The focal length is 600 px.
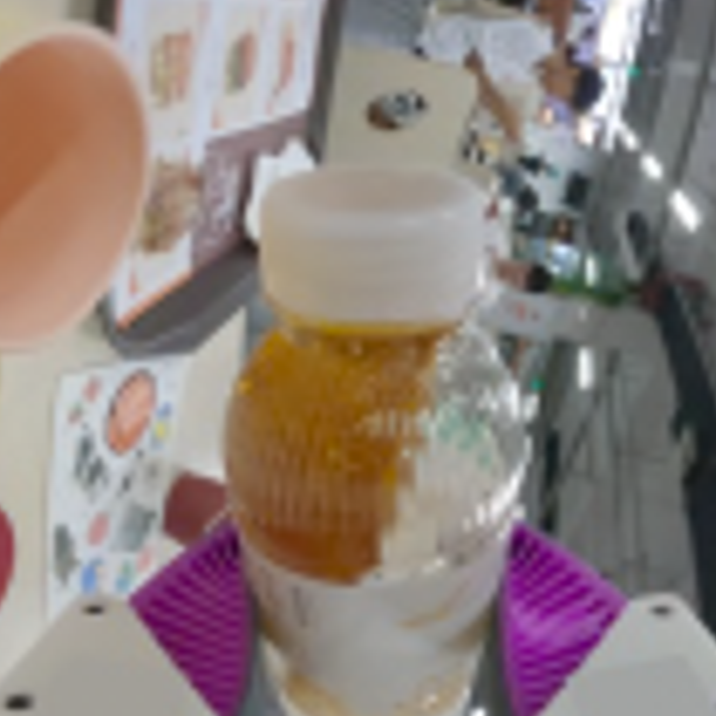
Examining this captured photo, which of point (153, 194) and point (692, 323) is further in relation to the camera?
point (692, 323)

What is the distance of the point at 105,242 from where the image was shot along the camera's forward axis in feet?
0.554

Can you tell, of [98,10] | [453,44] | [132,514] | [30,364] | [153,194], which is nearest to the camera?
[98,10]

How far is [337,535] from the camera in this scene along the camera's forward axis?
90 millimetres

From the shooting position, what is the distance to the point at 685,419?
4.762 m

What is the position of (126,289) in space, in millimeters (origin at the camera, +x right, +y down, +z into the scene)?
(-131, -36, 318)

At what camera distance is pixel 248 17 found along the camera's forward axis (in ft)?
1.078

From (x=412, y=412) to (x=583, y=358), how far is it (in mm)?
8007

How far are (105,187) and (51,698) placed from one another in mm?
147

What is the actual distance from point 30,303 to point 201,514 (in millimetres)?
334

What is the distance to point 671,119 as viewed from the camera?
6.409 m

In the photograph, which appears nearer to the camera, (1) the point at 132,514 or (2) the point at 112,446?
(2) the point at 112,446

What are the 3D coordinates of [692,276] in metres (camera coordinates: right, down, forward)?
(4.067, -0.912, 6.415)

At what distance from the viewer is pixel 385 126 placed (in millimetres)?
653

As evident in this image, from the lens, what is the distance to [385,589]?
94 millimetres

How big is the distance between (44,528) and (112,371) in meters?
0.105

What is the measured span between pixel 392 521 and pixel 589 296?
23.938 ft

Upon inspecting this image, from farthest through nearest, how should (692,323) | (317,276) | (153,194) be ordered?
(692,323), (153,194), (317,276)

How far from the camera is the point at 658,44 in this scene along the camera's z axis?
602.0cm

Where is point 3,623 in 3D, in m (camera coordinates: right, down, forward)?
(-0.204, 0.160, 0.271)

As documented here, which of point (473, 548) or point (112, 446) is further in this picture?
point (112, 446)

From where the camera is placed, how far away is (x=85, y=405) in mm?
318

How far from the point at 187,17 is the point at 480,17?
2306mm
